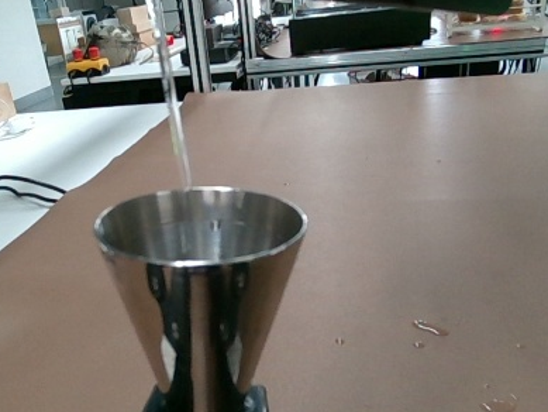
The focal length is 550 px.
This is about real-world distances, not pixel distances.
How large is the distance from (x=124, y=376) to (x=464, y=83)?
3.609ft

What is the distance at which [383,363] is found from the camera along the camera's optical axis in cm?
39.1

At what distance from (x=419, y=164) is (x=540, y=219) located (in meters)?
0.223

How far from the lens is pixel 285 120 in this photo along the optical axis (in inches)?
42.99

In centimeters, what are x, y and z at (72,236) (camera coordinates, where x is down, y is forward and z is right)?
(3.7, 64.7, -24.4)

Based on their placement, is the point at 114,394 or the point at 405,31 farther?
the point at 405,31

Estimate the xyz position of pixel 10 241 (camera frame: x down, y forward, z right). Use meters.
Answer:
(0.045, 0.666, -0.332)

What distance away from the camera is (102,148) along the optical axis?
1042 millimetres

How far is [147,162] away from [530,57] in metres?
1.485

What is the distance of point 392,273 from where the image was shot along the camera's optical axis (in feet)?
1.676

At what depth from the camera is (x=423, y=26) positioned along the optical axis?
1935 mm

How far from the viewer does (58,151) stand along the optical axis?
1.064 m

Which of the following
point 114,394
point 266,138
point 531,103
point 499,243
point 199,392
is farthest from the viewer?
point 531,103

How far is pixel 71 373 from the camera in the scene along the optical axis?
40.3cm

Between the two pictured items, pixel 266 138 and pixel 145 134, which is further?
pixel 145 134

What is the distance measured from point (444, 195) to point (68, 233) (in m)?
0.461

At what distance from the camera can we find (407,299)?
46.5 centimetres

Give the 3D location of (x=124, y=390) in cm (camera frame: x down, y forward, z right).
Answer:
(13.2, 38.2, -10.8)

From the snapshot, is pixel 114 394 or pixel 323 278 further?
pixel 323 278

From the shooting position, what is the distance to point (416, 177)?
738 mm

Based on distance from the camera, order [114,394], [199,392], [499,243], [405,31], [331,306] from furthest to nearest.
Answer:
[405,31] → [499,243] → [331,306] → [114,394] → [199,392]

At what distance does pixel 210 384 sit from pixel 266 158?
76.3 centimetres

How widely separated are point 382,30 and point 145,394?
5.862ft
